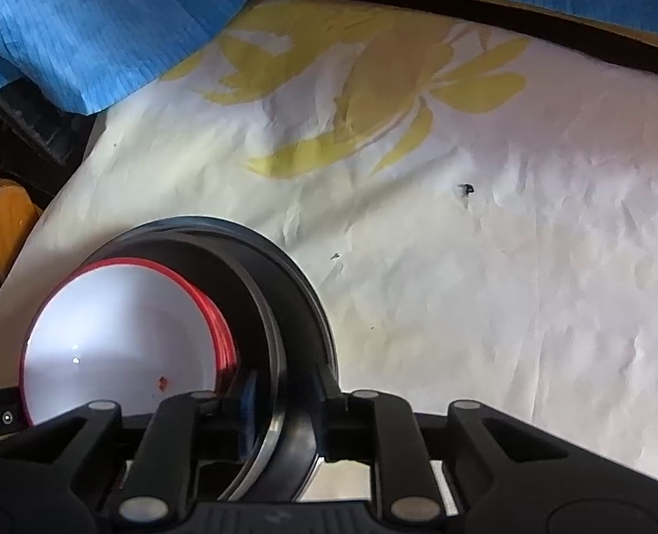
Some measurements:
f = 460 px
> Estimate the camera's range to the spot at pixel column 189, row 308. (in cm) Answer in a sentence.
Seen from the camera, the spot at pixel column 189, row 308 lies at a depth of 14.2 centimetres.
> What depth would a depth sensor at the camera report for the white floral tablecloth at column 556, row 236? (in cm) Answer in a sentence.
The estimated depth of the white floral tablecloth at column 556, row 236 from the camera is 20.0 centimetres.
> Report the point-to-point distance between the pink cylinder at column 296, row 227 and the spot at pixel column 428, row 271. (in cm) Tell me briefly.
No pink cylinder in view, so I can't say.
